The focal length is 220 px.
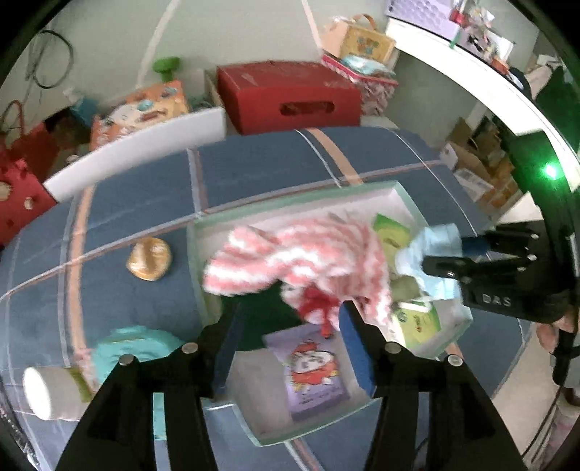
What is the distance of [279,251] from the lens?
0.162 m

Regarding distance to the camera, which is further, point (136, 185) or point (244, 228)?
point (136, 185)

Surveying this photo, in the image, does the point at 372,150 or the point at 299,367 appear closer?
the point at 299,367

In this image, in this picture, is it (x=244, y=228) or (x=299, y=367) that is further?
(x=244, y=228)

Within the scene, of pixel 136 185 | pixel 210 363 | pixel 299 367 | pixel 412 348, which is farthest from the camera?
pixel 136 185

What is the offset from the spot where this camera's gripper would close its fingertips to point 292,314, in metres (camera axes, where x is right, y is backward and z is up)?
(0.003, -0.061, -0.023)

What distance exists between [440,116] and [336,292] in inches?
61.31

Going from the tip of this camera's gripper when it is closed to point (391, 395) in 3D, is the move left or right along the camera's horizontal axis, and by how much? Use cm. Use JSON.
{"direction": "right", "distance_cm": 3.2}

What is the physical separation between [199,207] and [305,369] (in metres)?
0.227

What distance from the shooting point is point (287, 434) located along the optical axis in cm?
15.2

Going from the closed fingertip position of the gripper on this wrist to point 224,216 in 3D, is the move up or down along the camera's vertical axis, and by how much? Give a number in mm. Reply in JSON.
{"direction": "up", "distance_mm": 72}

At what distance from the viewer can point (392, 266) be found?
0.216 meters

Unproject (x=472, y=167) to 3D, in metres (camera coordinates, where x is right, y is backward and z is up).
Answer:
(0.635, -0.539, 0.283)

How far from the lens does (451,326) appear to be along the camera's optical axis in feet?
0.767

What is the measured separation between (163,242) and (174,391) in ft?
0.701

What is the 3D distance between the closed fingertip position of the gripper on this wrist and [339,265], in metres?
0.049

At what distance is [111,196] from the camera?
264mm

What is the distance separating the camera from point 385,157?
376mm

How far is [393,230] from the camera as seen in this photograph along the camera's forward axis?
0.238m

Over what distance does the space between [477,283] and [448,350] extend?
0.608ft

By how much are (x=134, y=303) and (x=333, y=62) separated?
778 millimetres

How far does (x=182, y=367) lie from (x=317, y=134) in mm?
422

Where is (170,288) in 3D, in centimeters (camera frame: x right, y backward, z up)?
(-13.1, -21.9, -4.3)

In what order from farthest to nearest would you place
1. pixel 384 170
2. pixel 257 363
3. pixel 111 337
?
pixel 384 170, pixel 257 363, pixel 111 337

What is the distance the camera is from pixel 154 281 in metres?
0.219

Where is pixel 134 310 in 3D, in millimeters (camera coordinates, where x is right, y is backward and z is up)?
(-173, -199, -69)

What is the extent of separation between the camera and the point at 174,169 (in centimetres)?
30.1
